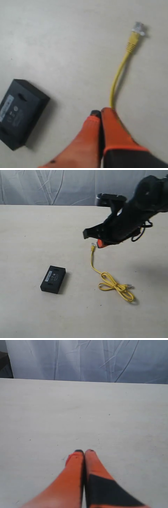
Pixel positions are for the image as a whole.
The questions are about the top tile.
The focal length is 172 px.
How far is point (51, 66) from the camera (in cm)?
26.0
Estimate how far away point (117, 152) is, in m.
0.069
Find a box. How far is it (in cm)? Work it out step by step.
Location: (17, 112)
Edges: (0, 104), (36, 124)
Apparent size = √((36 − 0)² + (124 − 104)²) = 41 px
True size ≈ 5.9 cm
Depth = focal length × true size / apparent size = 172 × 5.9 / 41 = 24.8 cm
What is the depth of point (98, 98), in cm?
23.7
